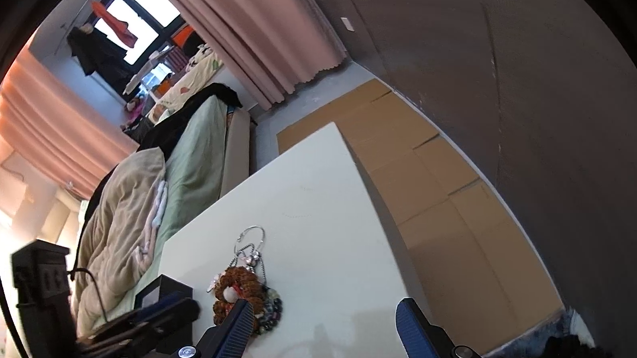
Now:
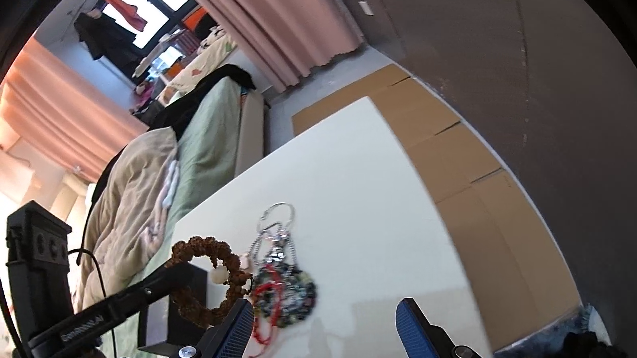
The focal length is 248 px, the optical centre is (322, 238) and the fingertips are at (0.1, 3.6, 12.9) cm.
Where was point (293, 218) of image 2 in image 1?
[264, 240]
